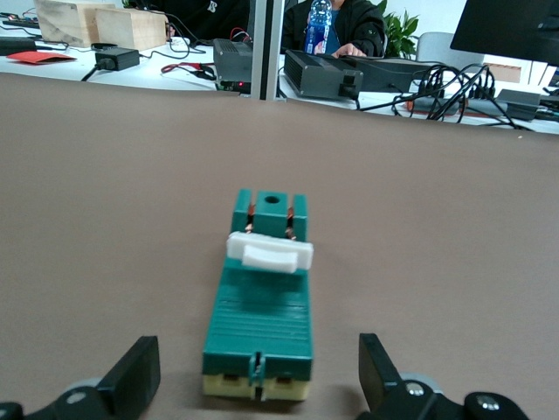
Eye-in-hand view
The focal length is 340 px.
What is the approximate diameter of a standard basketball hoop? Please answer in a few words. About 46 centimetres
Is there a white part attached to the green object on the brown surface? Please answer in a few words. Yes, there is.
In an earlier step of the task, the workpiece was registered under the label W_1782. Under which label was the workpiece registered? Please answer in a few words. W_1782
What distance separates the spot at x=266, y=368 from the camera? 126 mm
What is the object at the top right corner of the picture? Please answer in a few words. A computer monitor
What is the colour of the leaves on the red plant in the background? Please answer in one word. Green
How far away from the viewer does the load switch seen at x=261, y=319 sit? 138 mm
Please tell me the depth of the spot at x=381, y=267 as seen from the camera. 223 mm
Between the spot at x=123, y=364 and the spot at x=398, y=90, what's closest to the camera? the spot at x=123, y=364
